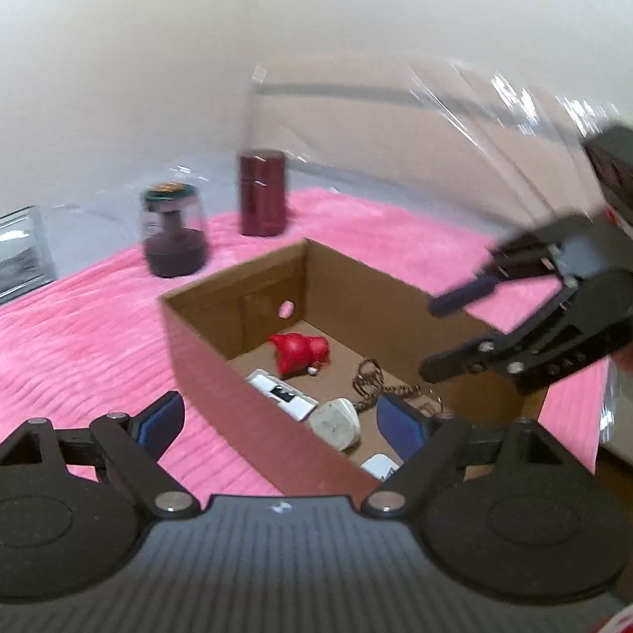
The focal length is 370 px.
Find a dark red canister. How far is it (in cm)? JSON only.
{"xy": [263, 193], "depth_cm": 75.3}
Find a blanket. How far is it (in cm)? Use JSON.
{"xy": [46, 351], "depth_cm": 45.1}
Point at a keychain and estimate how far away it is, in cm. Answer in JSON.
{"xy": [370, 382], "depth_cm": 42.1}
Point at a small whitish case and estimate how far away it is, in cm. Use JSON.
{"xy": [336, 424], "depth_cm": 33.7}
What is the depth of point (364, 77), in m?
1.11
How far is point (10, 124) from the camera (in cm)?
84.3
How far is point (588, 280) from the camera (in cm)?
14.7
